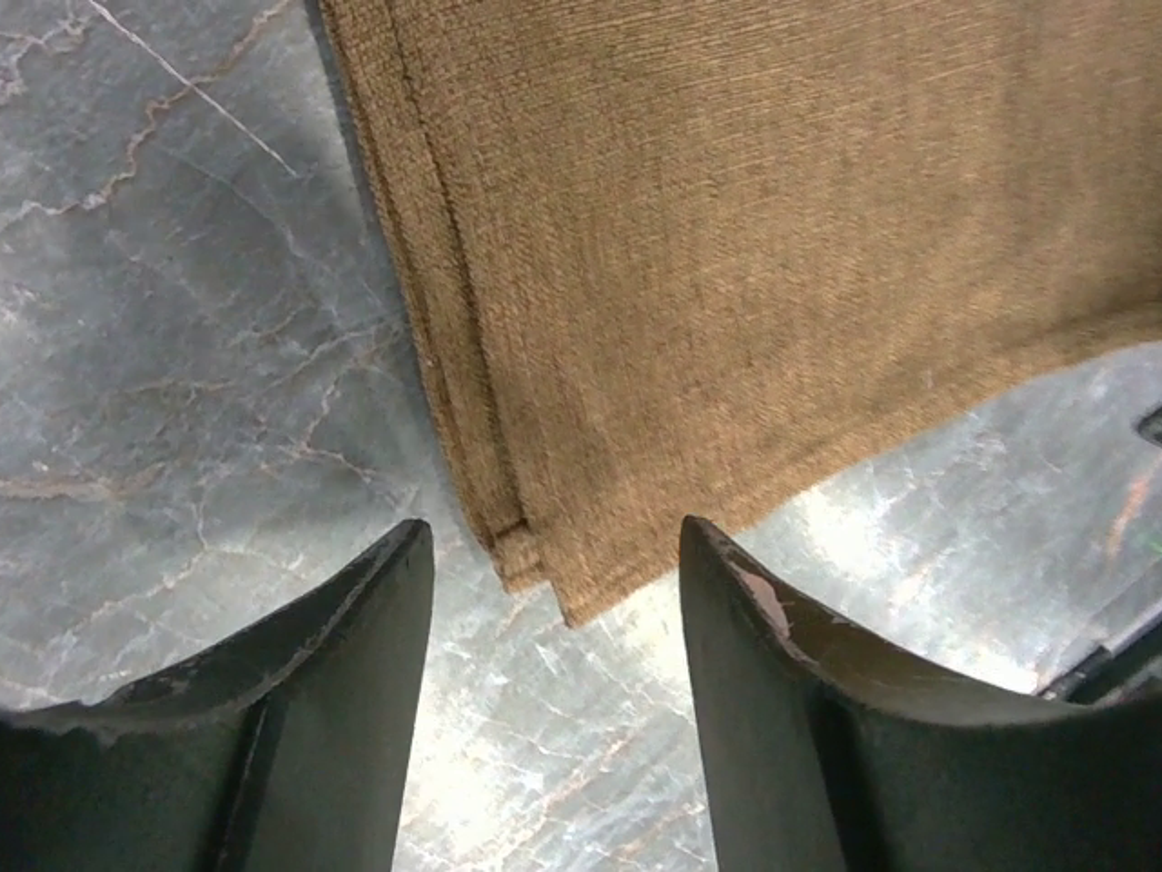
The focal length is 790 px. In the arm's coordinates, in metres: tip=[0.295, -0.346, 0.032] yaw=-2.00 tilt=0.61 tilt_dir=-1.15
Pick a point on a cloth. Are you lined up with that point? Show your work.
Cloth: at (767, 218)
Going straight down, the gripper lands at: (525, 504)
Offset right in the picture ≈ 0.055 m
Offset up in the picture ≈ 0.053 m
Picture right, in the arm's axes = (cos(yaw), sin(yaw)) = (cos(-2.00), sin(-2.00)) = (-0.416, -0.909)
Picture up, in the arm's axes = (-sin(yaw), cos(yaw)) = (0.909, -0.416)
Move = offset right · picture right + offset up · picture up = 0.055 · (-0.416, -0.909) + 0.053 · (0.909, -0.416) = (0.025, -0.072) m
New position = tip + move = (0.295, -0.346) + (0.025, -0.072) = (0.320, -0.418) m
Distance to move = √(0.025² + (-0.072)²) = 0.076 m
Lined up (within 0.02 m)? 0.076 ≥ 0.02, so no
